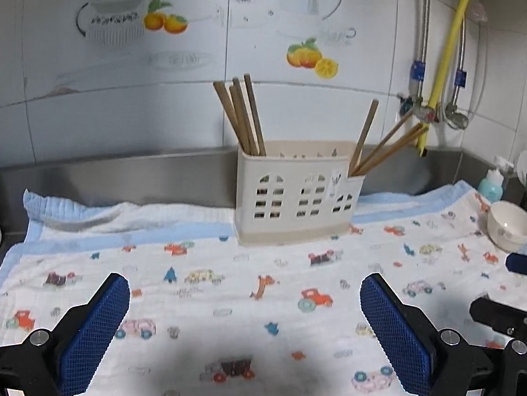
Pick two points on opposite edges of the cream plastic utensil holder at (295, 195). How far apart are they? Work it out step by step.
Physical size ~ 15.4 cm
Edges: (299, 141), (299, 241)
Apparent size = 241 - 141 = 100 px
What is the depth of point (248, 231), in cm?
41.8
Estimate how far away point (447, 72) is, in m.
0.48
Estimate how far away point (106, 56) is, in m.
0.36
